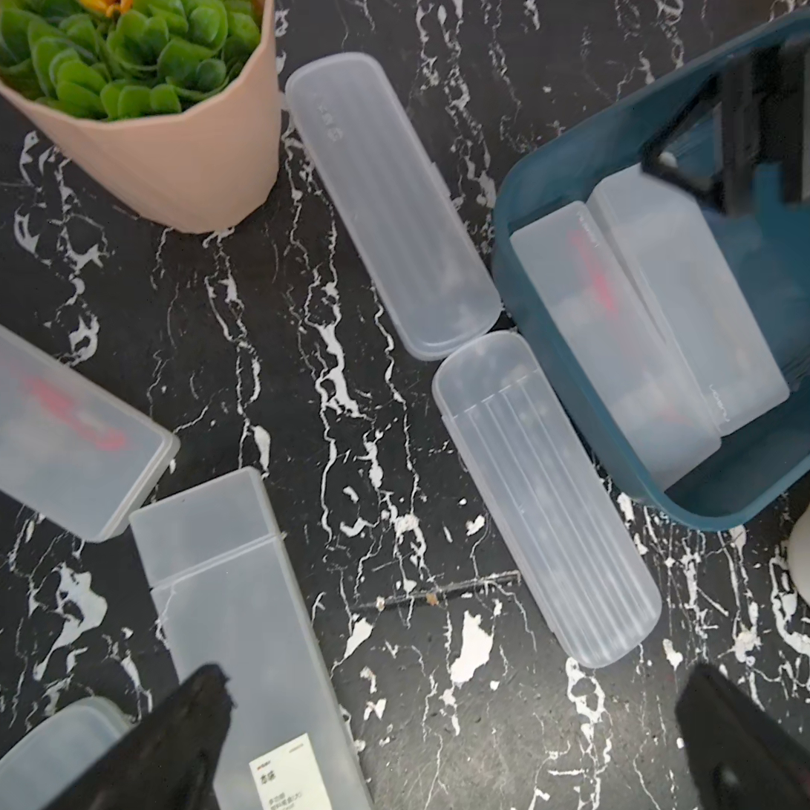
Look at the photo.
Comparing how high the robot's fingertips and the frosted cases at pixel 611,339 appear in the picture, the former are lower.
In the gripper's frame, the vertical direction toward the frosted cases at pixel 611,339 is down.
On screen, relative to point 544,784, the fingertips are higher.
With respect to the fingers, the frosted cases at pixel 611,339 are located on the right.
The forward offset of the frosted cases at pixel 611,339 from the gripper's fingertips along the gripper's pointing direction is 26.7 cm.
